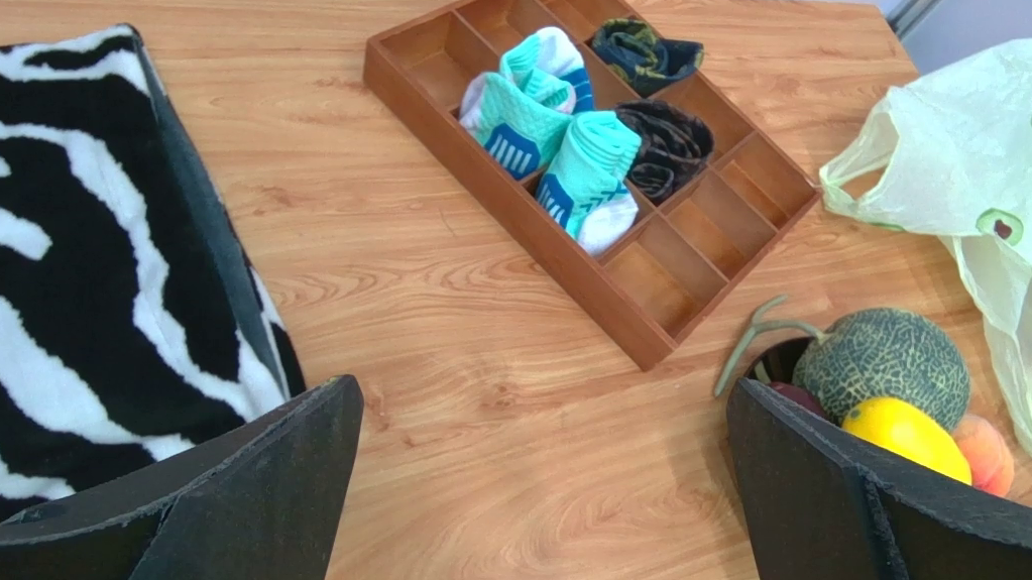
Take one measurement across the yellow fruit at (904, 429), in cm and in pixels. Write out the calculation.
Physical span: about 7.6 cm
Endpoints: (853, 407), (963, 455)
Span in the image = sqrt((963 - 853)^2 + (455 - 407)^2) = 120 px
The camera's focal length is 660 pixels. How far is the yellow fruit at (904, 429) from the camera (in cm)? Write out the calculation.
Depth = focal length * physical span / span in the image = 660 * 7.6 / 120 = 41.8 cm
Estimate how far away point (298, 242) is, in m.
0.48
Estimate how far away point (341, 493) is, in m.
0.14
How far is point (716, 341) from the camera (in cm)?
56.2
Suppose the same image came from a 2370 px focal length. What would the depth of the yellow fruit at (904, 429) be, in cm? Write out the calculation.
Depth = focal length * physical span / span in the image = 2370 * 7.6 / 120 = 150.1 cm
